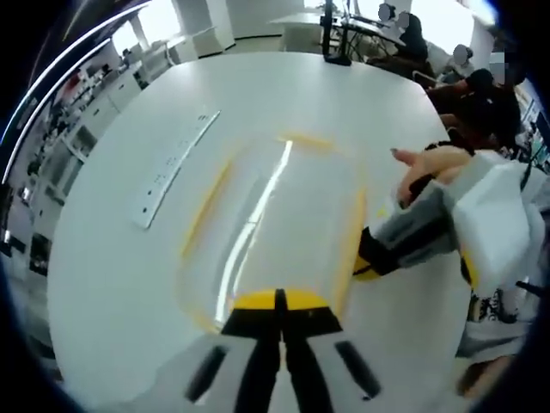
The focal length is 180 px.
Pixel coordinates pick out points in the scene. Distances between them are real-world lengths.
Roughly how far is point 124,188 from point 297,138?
14.31 inches

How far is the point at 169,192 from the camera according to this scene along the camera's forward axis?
0.26 meters

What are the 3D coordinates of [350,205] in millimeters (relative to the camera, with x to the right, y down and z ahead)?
(95, -2, 228)

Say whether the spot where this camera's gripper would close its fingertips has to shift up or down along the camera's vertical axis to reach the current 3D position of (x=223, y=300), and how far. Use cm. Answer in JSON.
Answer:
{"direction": "down", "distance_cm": 6.1}

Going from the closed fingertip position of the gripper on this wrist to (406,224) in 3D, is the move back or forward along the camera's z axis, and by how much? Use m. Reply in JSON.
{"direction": "back", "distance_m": 0.022}

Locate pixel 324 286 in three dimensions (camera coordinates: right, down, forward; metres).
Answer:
(0.052, 0.091, 0.188)

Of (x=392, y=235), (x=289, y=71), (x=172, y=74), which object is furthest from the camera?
(x=172, y=74)

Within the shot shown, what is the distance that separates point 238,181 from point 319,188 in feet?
0.37

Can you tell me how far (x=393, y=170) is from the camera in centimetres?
24.7

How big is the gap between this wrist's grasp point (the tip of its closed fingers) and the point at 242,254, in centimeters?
9.6

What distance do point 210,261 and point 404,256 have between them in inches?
8.28

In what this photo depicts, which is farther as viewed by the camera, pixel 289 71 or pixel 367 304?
pixel 289 71

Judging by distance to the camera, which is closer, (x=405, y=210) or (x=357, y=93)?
(x=405, y=210)

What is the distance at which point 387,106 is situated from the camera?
0.33 meters

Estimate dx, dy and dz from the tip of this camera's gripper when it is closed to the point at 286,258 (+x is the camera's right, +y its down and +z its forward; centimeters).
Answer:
(1.2, 1.0, 8.1)

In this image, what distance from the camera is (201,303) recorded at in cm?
18.6

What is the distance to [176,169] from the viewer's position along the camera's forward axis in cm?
27.8

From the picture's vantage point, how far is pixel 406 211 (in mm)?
99

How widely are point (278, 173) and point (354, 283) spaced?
7.02 inches

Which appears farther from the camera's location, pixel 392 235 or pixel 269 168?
pixel 269 168

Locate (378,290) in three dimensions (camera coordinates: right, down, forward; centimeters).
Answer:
(12.0, 10.1, 17.8)

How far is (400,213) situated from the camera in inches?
3.99

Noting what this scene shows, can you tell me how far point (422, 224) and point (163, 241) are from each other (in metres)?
0.30

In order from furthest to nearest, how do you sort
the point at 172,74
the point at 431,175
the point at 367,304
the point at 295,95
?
the point at 172,74
the point at 295,95
the point at 367,304
the point at 431,175

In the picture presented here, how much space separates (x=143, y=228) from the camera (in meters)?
0.23

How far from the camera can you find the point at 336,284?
0.615 feet

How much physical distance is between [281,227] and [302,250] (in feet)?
0.12
